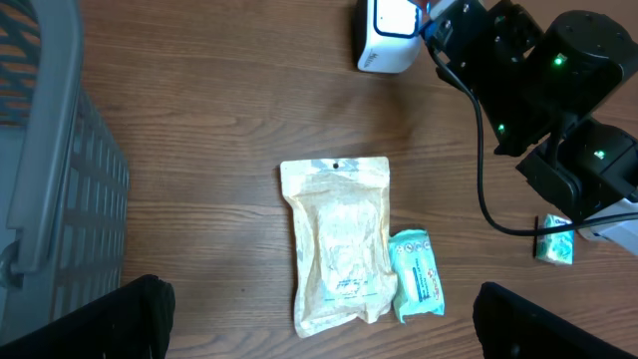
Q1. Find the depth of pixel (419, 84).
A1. 548 mm

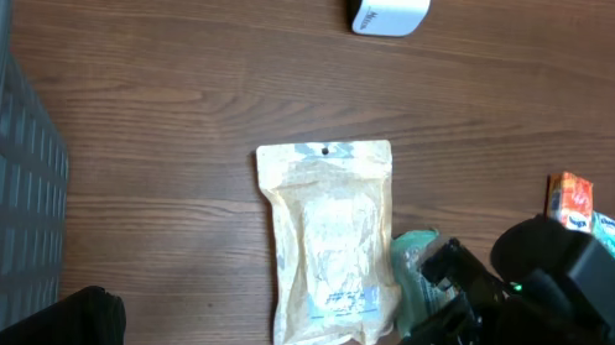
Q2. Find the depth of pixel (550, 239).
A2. 280 mm

